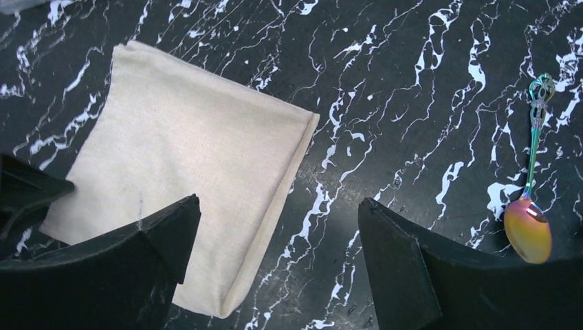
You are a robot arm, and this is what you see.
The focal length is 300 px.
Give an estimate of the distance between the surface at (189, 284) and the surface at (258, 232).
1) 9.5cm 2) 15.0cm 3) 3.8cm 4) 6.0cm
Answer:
1
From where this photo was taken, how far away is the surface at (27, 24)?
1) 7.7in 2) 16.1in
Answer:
2
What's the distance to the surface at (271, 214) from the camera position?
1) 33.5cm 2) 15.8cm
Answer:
1
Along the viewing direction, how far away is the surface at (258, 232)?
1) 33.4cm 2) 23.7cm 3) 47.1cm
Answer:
1
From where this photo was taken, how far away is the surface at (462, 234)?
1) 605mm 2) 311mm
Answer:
2
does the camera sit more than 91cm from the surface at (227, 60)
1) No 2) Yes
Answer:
1
